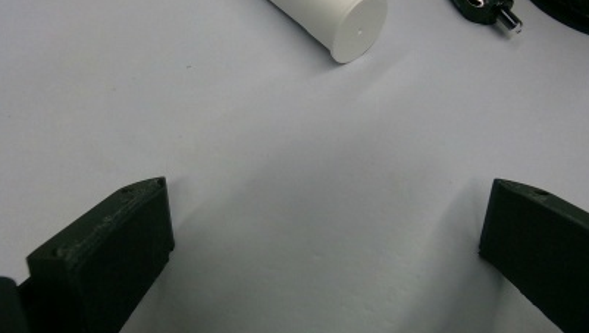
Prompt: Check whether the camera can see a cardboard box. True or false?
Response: false

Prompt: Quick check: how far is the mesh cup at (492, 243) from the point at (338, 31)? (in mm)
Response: no mesh cup in this image

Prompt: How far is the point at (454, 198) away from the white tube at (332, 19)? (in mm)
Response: 73

